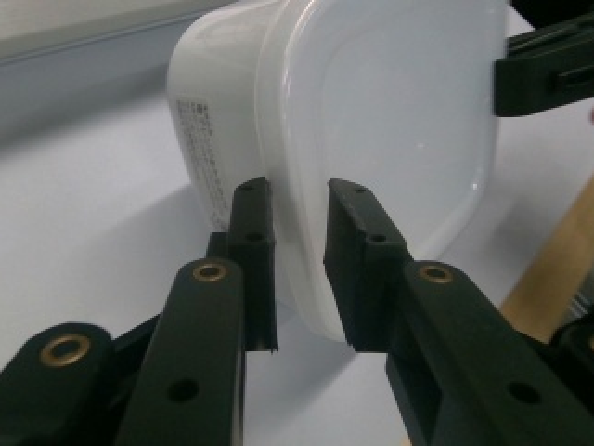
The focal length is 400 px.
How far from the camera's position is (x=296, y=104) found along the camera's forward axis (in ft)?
0.337

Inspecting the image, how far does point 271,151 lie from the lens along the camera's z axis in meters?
0.107

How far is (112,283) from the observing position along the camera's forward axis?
15.4 centimetres

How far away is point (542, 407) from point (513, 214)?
0.852 feet

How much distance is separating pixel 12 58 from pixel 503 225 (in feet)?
0.956

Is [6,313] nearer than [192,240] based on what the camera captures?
Yes

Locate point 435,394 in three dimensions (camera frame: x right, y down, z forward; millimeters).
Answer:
(22, 27, 65)

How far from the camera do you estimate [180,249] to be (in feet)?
0.565

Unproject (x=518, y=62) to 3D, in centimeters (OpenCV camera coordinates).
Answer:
(8.3, -6.0, 15.5)

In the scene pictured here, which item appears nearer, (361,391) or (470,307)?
(470,307)

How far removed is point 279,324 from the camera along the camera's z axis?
0.578ft

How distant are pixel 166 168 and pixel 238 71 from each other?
0.093 m

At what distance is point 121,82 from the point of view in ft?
0.650

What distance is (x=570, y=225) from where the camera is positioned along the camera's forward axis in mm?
313

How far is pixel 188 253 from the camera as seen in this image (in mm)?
173

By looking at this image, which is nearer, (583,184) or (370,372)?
(370,372)

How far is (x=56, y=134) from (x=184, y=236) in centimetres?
7.3
